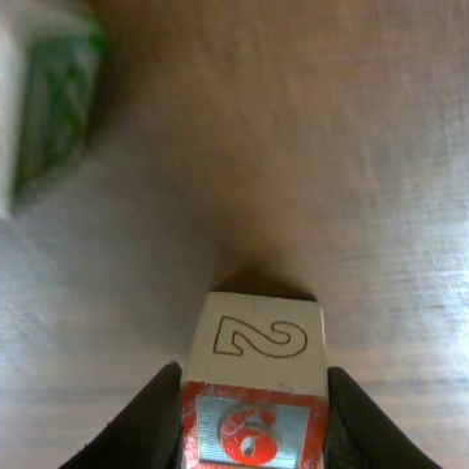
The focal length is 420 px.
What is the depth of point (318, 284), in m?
0.106
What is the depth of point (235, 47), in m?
0.082
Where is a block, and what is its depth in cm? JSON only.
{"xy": [257, 369], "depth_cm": 8.5}
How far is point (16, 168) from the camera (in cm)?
6.5
